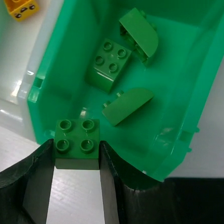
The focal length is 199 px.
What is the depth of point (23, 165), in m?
0.095
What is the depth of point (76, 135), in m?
0.140
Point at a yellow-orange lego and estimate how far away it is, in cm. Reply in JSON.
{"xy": [21, 7], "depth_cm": 22.3}
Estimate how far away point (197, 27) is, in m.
0.198
